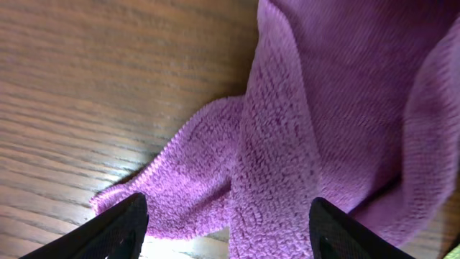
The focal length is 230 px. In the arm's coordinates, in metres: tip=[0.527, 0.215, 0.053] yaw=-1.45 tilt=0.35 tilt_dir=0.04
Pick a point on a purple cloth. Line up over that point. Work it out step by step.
Purple cloth: pixel (339, 129)
Where the gripper would land: (225, 181)
Offset right in the picture ≈ 0.068 m
Offset up in the picture ≈ 0.031 m
Picture right, in the arm's axes = (cos(yaw), sin(yaw)) = (cos(-1.45), sin(-1.45)) = (0.121, -0.993)
Picture up, in the arm's axes = (-sin(yaw), cos(yaw)) = (0.993, 0.121)
Move = offset right × picture right + offset up × picture up = 0.068 × (0.121, -0.993) + 0.031 × (0.993, 0.121) = (0.039, -0.064) m
Goal = tip + move = (0.527, 0.215) + (0.039, -0.064) = (0.566, 0.151) m
Distance to move = √(0.039² + (-0.064)²) = 0.075 m
Lined up already (within 0.02 m)? 0.075 ≥ 0.02, so no
